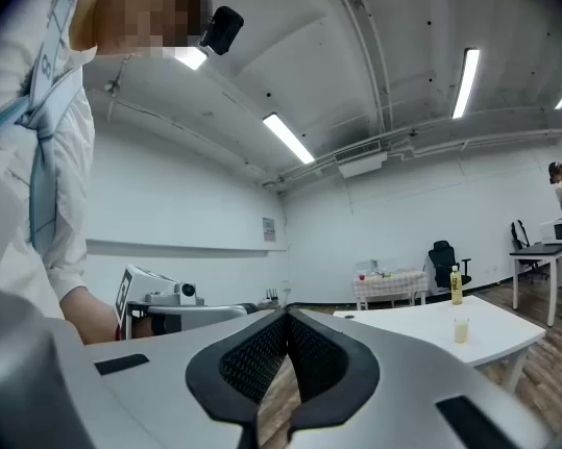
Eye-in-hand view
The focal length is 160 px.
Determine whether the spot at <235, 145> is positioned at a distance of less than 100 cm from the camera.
Nope

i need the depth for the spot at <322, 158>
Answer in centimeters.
~316.5 cm

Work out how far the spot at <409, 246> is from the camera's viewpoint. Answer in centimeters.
~246.2 cm

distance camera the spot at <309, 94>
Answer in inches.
~74.2 in

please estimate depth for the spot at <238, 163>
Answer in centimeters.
~285.4 cm

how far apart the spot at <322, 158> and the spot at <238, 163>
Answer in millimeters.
~1745 mm

